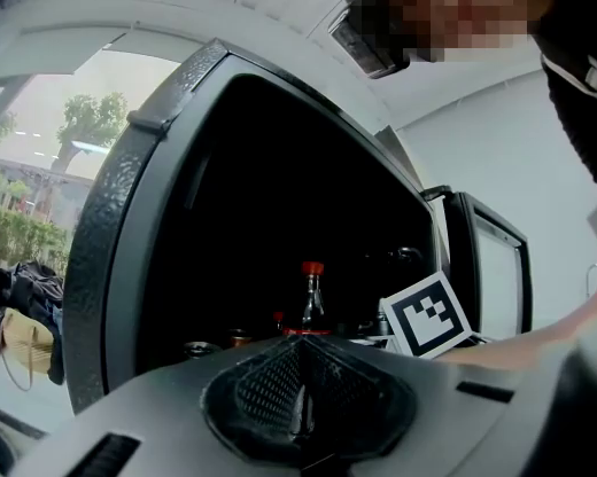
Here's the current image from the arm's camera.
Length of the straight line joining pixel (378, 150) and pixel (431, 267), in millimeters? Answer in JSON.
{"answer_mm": 200}
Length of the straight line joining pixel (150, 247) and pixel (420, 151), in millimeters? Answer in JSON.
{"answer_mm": 2147}
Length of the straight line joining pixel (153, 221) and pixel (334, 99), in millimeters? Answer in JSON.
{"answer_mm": 1670}
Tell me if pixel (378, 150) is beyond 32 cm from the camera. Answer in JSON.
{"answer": false}
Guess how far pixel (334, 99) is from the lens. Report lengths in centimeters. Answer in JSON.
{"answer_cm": 122.0}
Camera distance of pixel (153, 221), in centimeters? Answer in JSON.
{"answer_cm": 5.9}
